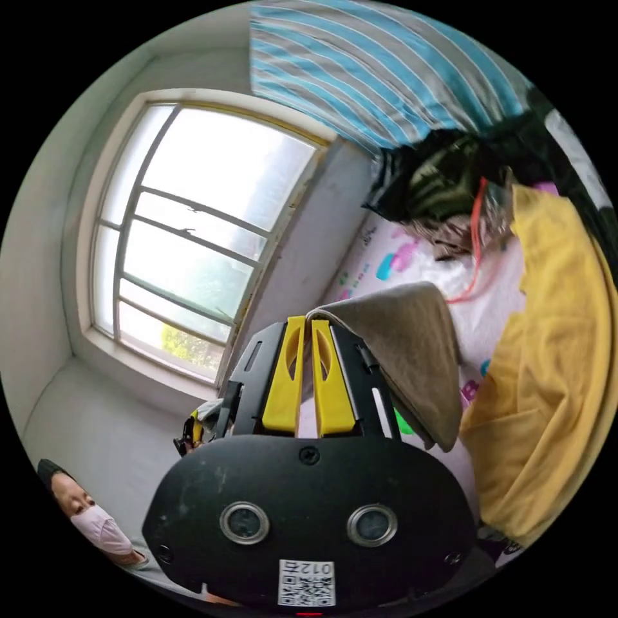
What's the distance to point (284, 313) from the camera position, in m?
1.42
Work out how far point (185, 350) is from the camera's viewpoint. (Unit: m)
1.63
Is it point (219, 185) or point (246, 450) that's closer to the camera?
point (246, 450)
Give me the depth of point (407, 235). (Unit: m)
0.73
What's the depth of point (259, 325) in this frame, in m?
1.42
